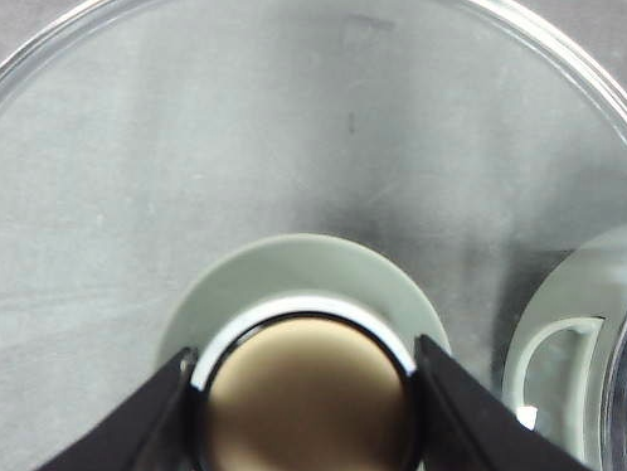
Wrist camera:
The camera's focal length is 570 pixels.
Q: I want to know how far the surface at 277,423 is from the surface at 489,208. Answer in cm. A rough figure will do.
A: approx 34 centimetres
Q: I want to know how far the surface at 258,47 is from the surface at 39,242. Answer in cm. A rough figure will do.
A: approx 21 centimetres
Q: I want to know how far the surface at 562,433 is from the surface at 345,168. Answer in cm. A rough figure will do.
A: approx 22 centimetres
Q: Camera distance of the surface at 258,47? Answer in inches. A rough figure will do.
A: 17 inches.
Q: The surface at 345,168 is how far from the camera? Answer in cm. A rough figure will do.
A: I'd estimate 42 centimetres.
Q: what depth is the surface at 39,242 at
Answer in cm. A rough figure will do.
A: Looks like 41 centimetres.
